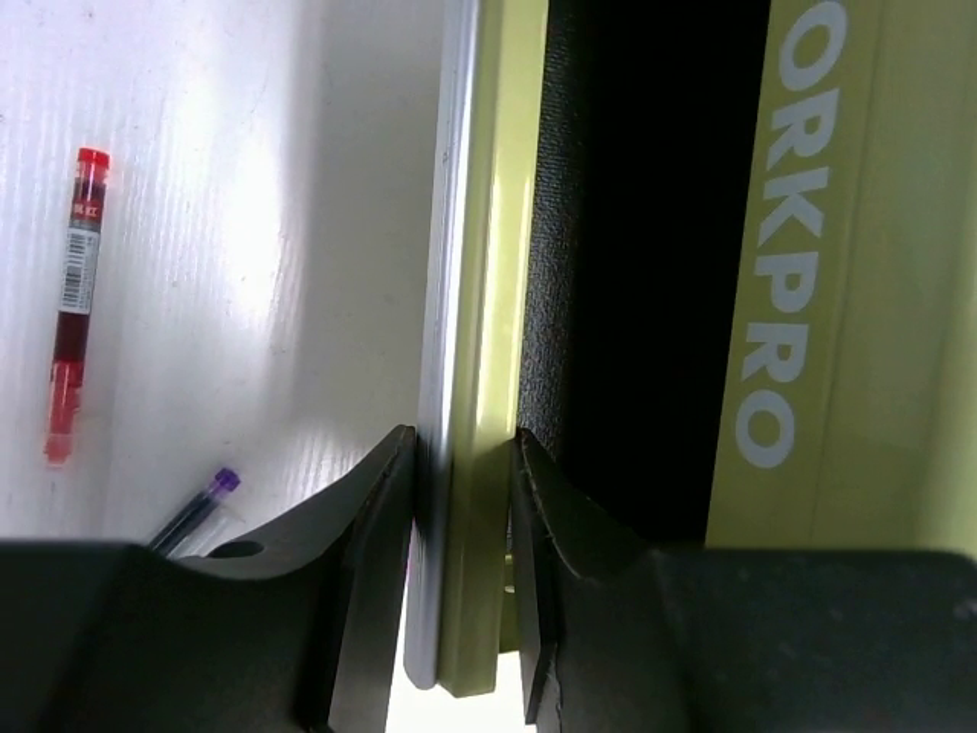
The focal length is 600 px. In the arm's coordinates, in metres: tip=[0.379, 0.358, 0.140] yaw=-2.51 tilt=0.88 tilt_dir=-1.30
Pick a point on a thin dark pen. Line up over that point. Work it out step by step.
Thin dark pen: pixel (208, 501)
Where the gripper would land: (463, 442)
Gap right in the picture ≈ -0.063 m
Gap up in the picture ≈ -0.043 m
Picture right, in the arm's axes = (cos(yaw), sin(yaw)) = (cos(-2.51), sin(-2.51)) = (-0.807, -0.590)
Picture up, in the arm's axes = (-sin(yaw), cos(yaw)) = (0.590, -0.807)
Move = gap right × picture right + gap up × picture up = -0.063 × (-0.807, -0.590) + (-0.043) × (0.590, -0.807) = (0.025, 0.072) m
New position = tip + move = (0.379, 0.358) + (0.025, 0.072) = (0.404, 0.430) m
Length of the move = √(0.025² + 0.072²) = 0.076 m
Already lined up (within 0.02 m)? 0.076 ≥ 0.02, so no
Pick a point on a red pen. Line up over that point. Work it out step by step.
Red pen: pixel (74, 290)
Where the gripper would land: (463, 442)
Gap right in the picture ≈ -0.106 m
Gap up in the picture ≈ 0.040 m
Picture right, in the arm's axes = (cos(yaw), sin(yaw)) = (cos(-2.51), sin(-2.51)) = (-0.807, -0.590)
Picture up, in the arm's axes = (-sin(yaw), cos(yaw)) = (0.590, -0.807)
Move = gap right × picture right + gap up × picture up = -0.106 × (-0.807, -0.590) + 0.040 × (0.590, -0.807) = (0.109, 0.030) m
New position = tip + move = (0.379, 0.358) + (0.109, 0.030) = (0.488, 0.388) m
Length of the move = √(0.109² + 0.030²) = 0.113 m
Already lined up (within 0.02 m)? 0.113 ≥ 0.02, so no
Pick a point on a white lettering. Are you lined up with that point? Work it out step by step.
White lettering: pixel (777, 260)
Where the gripper would land: (463, 442)
Gap right in the picture ≈ 0.061 m
Gap up in the picture ≈ 0.045 m
Picture right, in the arm's axes = (cos(yaw), sin(yaw)) = (cos(-2.51), sin(-2.51)) = (-0.807, -0.590)
Picture up, in the arm's axes = (-sin(yaw), cos(yaw)) = (0.590, -0.807)
Move = gap right × picture right + gap up × picture up = 0.061 × (-0.807, -0.590) + 0.045 × (0.590, -0.807) = (-0.023, -0.072) m
New position = tip + move = (0.379, 0.358) + (-0.023, -0.072) = (0.356, 0.286) m
Length of the move = √((-0.023)² + (-0.072)²) = 0.076 m
Lined up (within 0.02 m)? 0.076 ≥ 0.02, so no
